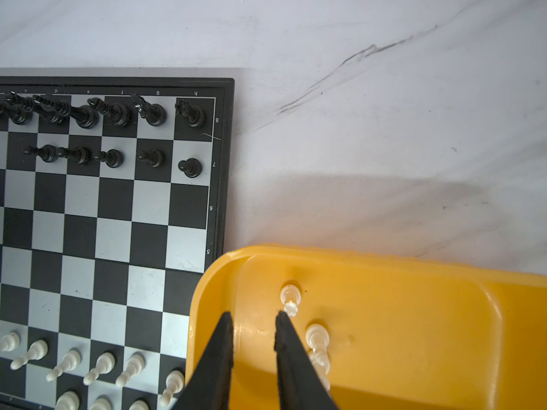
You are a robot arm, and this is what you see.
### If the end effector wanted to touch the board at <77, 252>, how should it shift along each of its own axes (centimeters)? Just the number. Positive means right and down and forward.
(-16.4, 5.7, 11.2)

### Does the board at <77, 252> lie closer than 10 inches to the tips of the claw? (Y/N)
Y

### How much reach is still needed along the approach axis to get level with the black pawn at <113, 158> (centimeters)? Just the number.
13.2

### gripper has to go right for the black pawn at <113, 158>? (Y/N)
N

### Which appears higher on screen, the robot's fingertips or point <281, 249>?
point <281, 249>

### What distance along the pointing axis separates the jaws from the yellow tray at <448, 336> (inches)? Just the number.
2.1

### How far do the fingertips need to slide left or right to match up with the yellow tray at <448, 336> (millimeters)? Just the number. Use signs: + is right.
161

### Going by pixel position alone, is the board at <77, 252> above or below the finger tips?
above

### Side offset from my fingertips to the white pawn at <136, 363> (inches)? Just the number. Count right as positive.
-4.0

